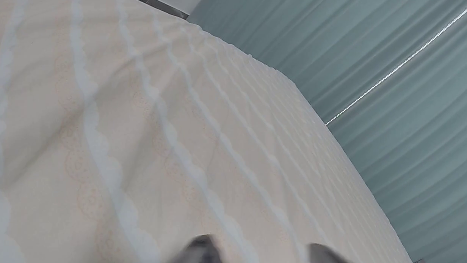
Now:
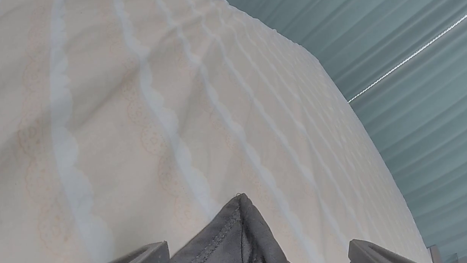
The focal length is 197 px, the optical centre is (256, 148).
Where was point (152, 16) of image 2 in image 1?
[110, 44]
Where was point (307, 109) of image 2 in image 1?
[282, 138]
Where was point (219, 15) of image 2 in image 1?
[189, 41]
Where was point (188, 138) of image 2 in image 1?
[135, 193]
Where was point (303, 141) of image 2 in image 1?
[276, 177]
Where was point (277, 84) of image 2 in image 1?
[249, 113]
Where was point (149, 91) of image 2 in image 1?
[92, 137]
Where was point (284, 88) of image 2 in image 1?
[257, 117]
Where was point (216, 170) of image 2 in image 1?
[168, 229]
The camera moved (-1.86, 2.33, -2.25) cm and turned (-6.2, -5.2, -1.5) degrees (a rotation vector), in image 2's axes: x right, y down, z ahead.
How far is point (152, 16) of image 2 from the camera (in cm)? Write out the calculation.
Match in image 1: (110, 44)
Lens distortion: too large to triangulate
Depth ≈ 19.9 cm
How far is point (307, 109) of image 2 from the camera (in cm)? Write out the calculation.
Match in image 1: (282, 138)
Lens distortion: small
With the camera's turn undone = (282, 138) rotated by (6.2, 5.2, 1.5) degrees = (301, 117)
Shift in y = 117 - 109 = 8 px, too small to triangulate
Depth ≈ 40.7 cm
